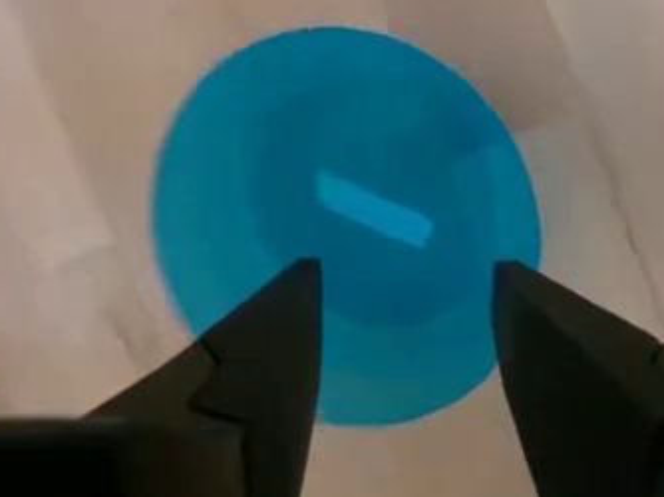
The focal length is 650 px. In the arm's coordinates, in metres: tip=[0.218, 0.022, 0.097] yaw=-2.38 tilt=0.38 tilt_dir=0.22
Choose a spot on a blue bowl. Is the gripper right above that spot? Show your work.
Blue bowl: pixel (410, 160)
Where the gripper would land: (489, 196)
Offset right in the picture ≈ -0.024 m
Offset up in the picture ≈ 0.010 m
Picture right, in the arm's axes = (cos(yaw), sin(yaw)) = (cos(-2.38), sin(-2.38)) = (-0.724, -0.690)
Picture up, in the arm's axes = (-sin(yaw), cos(yaw)) = (0.690, -0.724)
Move = offset right · picture right + offset up · picture up = -0.024 · (-0.724, -0.690) + 0.010 · (0.690, -0.724) = (0.024, 0.009) m
Target = tip + move = (0.218, 0.022) + (0.024, 0.009) = (0.242, 0.031) m
Distance to move = √(0.024² + 0.009²) = 0.026 m
Lined up (within 0.02 m)? 0.026 ≥ 0.02, so no
